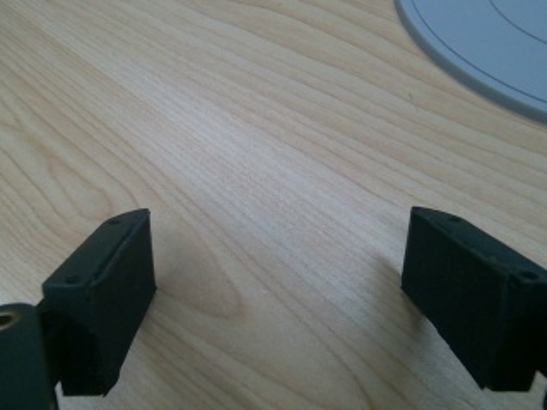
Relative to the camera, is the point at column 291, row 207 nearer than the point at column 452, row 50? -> yes
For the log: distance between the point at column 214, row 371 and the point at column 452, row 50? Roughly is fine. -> 0.15 m
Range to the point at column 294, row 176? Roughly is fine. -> 0.13 m
